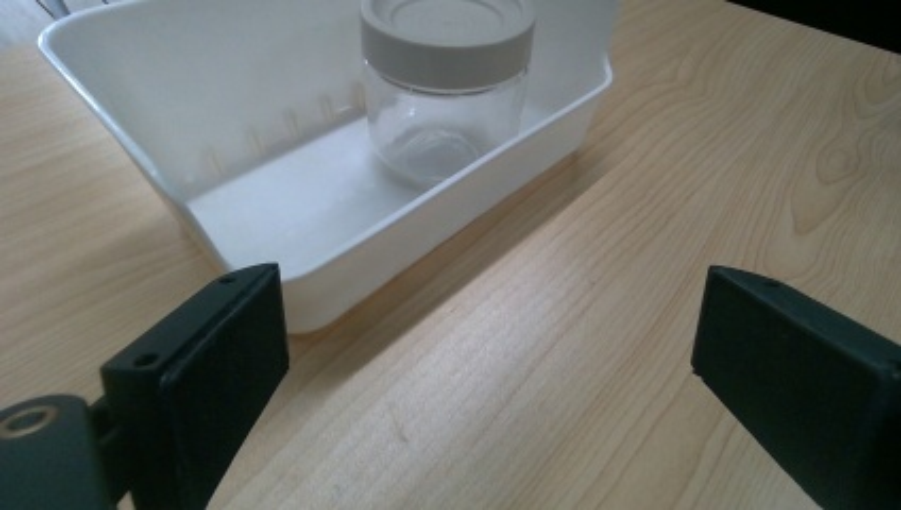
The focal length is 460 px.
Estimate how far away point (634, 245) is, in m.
0.239
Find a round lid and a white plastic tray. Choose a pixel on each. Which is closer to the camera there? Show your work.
Round lid: at (451, 45), depth ≈ 18.1 cm
White plastic tray: at (217, 79), depth ≈ 23.3 cm
Comparison: 18.1 < 23.3
Answer: round lid
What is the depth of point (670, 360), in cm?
19.7
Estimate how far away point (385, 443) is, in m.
0.171
